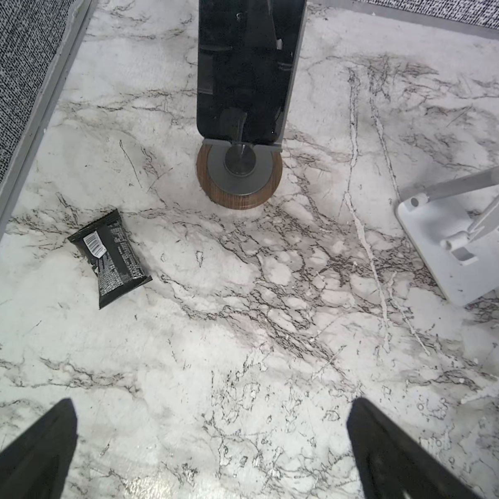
Operator: How deep is the phone stand at <240, 177> relative to the fingertips, in the gripper's pointing direction in centimeters? Roughly is fine. Say it as you would aloud.
Robot: twenty-four centimetres
Operator: the move, not forward, that aims the claw at the phone stand at <240, 177> in centimeters? Roughly is fine. Say it as you would aloud.
Robot: four centimetres right, two centimetres up
